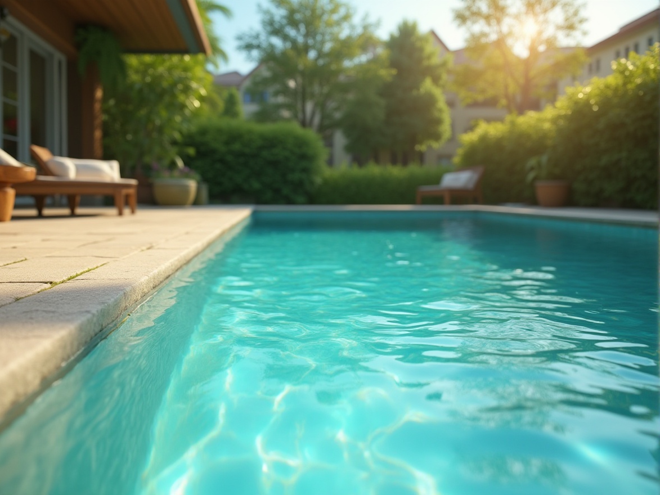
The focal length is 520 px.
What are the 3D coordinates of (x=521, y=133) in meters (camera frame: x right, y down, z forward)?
(4.54, -2.71, 12.35)

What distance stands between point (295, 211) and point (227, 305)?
7.24m

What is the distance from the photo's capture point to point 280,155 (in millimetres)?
13141

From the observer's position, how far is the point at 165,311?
89.8 inches

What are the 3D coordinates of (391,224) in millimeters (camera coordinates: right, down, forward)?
(1020, -389, 8679)

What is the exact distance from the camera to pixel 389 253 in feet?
15.9

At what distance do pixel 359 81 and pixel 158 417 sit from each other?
25.7 metres

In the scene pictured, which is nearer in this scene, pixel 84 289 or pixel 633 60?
pixel 84 289

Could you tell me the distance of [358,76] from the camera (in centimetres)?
2553

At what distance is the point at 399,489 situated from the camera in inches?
44.7

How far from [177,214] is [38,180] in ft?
7.72

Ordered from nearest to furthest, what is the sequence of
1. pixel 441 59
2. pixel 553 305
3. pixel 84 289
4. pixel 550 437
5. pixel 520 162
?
pixel 550 437 → pixel 84 289 → pixel 553 305 → pixel 520 162 → pixel 441 59

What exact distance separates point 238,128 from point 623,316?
38.6 ft

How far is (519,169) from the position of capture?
487 inches

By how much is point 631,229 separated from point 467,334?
4843 mm

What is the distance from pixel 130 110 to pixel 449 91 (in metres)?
29.7

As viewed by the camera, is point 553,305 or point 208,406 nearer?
point 208,406

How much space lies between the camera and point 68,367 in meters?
1.36

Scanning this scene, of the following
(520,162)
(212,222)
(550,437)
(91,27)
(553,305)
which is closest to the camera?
(550,437)

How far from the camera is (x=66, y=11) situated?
8.37 metres

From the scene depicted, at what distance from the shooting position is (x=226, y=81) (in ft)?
139

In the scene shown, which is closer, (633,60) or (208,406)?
(208,406)

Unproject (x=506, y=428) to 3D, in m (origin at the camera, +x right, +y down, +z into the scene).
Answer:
(0.46, 0.47, 1.35)
